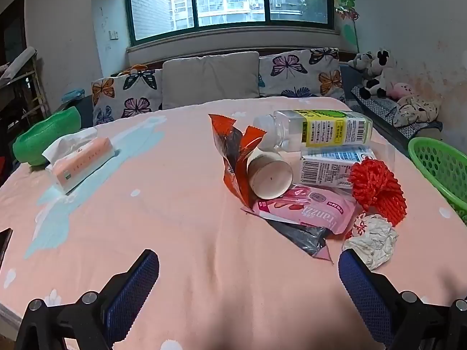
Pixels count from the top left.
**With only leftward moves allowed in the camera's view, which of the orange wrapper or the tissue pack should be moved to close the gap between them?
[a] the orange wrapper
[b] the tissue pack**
[a] the orange wrapper

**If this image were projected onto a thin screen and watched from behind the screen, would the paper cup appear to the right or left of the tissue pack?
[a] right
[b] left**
[b] left

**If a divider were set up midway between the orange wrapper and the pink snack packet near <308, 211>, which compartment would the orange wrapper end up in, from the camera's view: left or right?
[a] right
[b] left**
[b] left

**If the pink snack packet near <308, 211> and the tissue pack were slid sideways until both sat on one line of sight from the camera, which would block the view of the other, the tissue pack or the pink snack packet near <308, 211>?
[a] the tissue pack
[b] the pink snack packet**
[b] the pink snack packet

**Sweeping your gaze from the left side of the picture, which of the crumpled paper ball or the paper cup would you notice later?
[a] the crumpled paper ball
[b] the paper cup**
[a] the crumpled paper ball

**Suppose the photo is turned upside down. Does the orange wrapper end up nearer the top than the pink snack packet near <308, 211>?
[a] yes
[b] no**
[b] no

